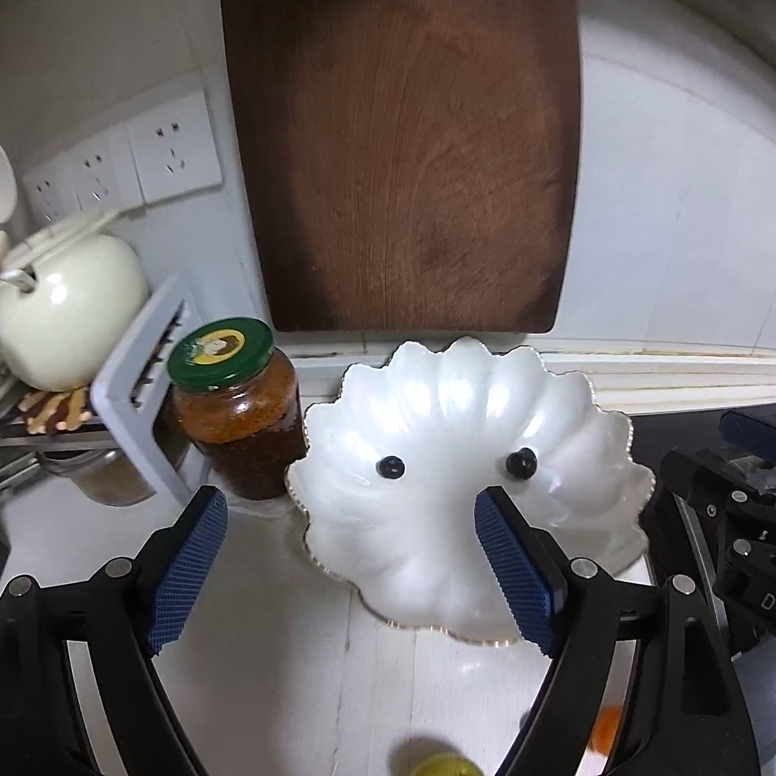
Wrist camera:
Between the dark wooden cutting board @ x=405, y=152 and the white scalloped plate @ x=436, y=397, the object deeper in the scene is the white scalloped plate.
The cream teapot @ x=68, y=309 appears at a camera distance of 23 centimetres.
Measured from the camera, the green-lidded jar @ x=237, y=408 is 26 centimetres away.
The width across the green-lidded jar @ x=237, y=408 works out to 9 centimetres.
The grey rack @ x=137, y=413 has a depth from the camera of 24 centimetres.
